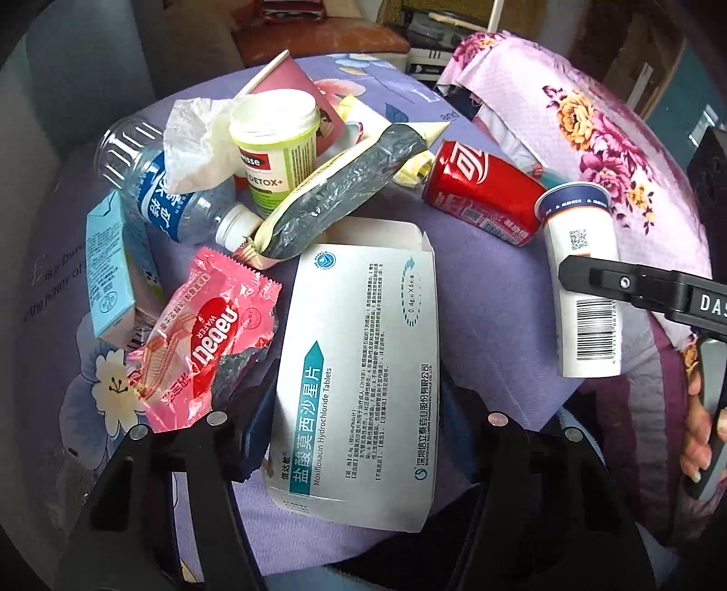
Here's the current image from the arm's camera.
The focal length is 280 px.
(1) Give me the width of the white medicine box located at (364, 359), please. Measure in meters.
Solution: I'd estimate 0.060 m.
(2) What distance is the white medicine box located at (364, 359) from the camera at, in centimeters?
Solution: Looks like 10.0 cm.
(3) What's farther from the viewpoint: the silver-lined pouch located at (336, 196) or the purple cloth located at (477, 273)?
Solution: I'd go with the purple cloth.
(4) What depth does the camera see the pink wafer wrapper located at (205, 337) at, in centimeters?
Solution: Roughly 13.7 cm.
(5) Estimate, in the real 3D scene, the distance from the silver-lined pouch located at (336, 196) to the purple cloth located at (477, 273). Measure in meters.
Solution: 0.133 m
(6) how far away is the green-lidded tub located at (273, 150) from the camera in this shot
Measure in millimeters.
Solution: Approximately 137 mm.
